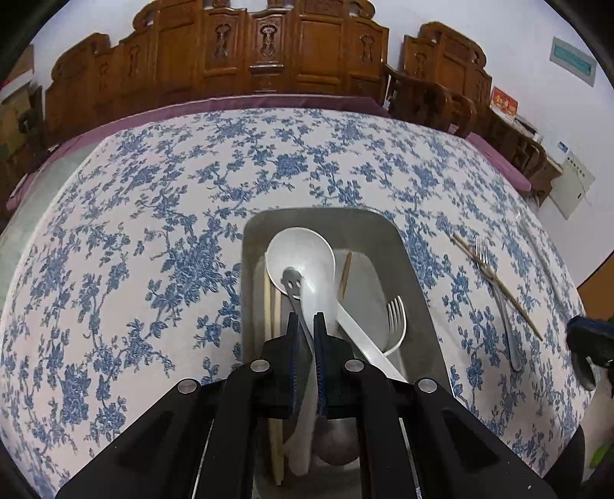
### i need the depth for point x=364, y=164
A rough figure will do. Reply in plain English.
The distance between the lens and point x=364, y=164 is 34 centimetres.

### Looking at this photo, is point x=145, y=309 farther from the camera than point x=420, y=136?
No

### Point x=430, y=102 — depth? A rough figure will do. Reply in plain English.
The depth at point x=430, y=102 is 62 centimetres.

